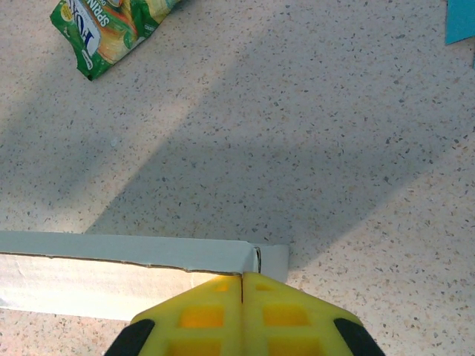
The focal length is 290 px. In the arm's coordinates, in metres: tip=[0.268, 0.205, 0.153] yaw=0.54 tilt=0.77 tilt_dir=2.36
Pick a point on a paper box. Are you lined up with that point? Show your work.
Paper box: at (96, 276)
Where the gripper would land if it went straight down: (284, 275)
Gap right in the image ≈ -0.061 m
Gap up in the image ≈ 0.004 m
Image right, in the arm's axes = (cos(yaw), sin(yaw)) = (cos(0.54), sin(0.54)) = (0.858, 0.514)
Image up, in the arm's axes = (-sin(yaw), cos(yaw)) = (-0.514, 0.858)
Move = gap right * image right + gap up * image up = -0.061 * (0.858, 0.514) + 0.004 * (-0.514, 0.858) = (-0.054, -0.028) m
Target = tip + move = (0.268, 0.205) + (-0.054, -0.028) = (0.214, 0.177) m
Distance to move = sqrt((-0.054)^2 + (-0.028)^2) = 0.061 m
Lined up (within 0.02 m)? 0.061 >= 0.02, so no
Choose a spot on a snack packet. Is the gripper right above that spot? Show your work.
Snack packet: at (102, 30)
Where the gripper would land if it went straight down: (284, 275)
Gap right in the image ≈ -0.174 m
Gap up in the image ≈ 0.245 m
Image right, in the arm's axes = (cos(yaw), sin(yaw)) = (cos(0.54), sin(0.54)) = (0.858, 0.514)
Image up, in the arm's axes = (-sin(yaw), cos(yaw)) = (-0.514, 0.858)
Move = gap right * image right + gap up * image up = -0.174 * (0.858, 0.514) + 0.245 * (-0.514, 0.858) = (-0.275, 0.121) m
Target = tip + move = (0.268, 0.205) + (-0.275, 0.121) = (-0.007, 0.326) m
Distance to move = sqrt((-0.275)^2 + 0.121^2) = 0.300 m
Lined up (within 0.02 m)? 0.300 >= 0.02, so no
